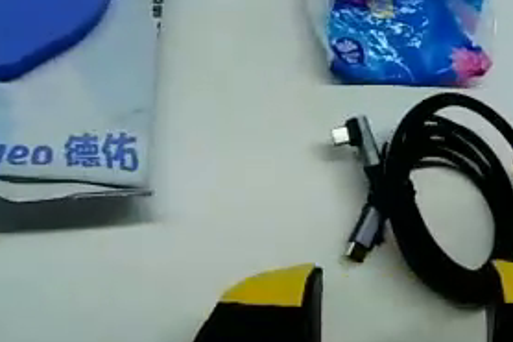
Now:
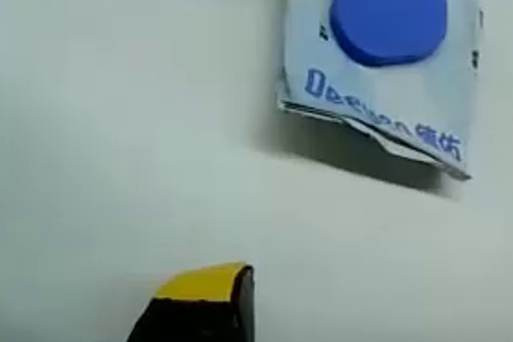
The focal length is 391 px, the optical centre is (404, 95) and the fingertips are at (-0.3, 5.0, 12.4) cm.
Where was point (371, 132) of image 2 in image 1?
out of view
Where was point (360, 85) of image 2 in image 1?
out of view
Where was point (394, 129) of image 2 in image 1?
[27, 163]
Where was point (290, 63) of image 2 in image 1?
out of view
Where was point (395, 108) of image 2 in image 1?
[37, 128]
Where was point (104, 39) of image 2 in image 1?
out of view
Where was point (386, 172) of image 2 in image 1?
[51, 220]
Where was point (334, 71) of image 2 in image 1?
out of view
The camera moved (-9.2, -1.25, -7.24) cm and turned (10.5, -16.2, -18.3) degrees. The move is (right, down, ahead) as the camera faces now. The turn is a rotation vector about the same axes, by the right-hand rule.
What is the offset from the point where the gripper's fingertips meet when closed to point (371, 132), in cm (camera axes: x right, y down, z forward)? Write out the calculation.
Same point in image 1: out of view, so can't triangulate
Depth by eye ≈ 16.3 cm
Right of the camera = (x − centre x) × depth / focal length = (371 − 404) × 16.3 / 391 = -1.4 cm
Down from the camera = (y − centre y) × depth / focal length = (132 − 95) × 16.3 / 391 = 1.5 cm
Offset = (right, down, depth) − fingertips = (-1.4, 1.5, 16.3) − (-0.3, 5.0, 12.4) = (-1.1, -3.5, 3.9) cm
Between the fingers? no
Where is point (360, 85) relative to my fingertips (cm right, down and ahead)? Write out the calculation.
Same point in image 1: out of view, so can't triangulate
Depth by eye ≈ 18.8 cm
Right of the camera = (x − centre x) × depth / focal length = (360 − 404) × 18.8 / 391 = -2.1 cm
Down from the camera = (y − centre y) × depth / focal length = (85 − 95) × 18.8 / 391 = -0.5 cm
Offset = (right, down, depth) − fingertips = (-2.1, -0.5, 18.8) − (-0.3, 5.0, 12.4) = (-1.8, -5.5, 6.4) cm
Between the fingers? no
